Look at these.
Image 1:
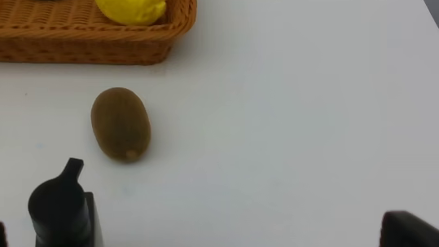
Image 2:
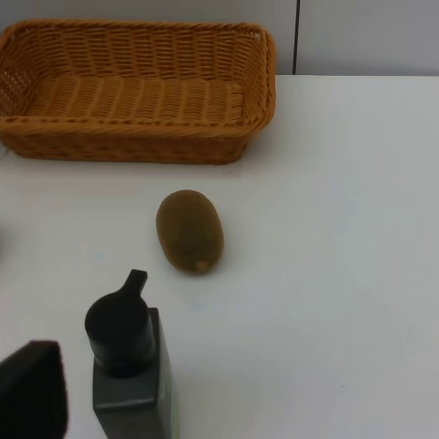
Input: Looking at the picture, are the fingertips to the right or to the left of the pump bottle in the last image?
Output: right
